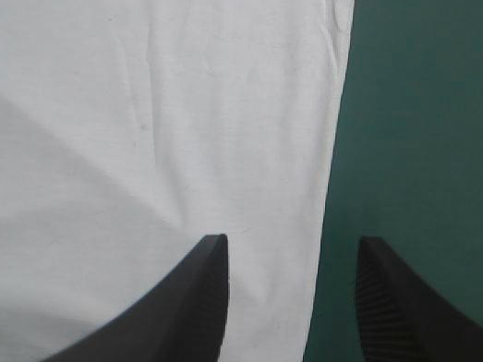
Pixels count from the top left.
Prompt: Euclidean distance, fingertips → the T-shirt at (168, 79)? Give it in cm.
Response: Around 27.5 centimeters, I'd say.

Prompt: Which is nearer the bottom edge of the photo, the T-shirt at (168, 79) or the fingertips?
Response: The fingertips are nearer the bottom of the photo than the T-shirt at (168, 79).

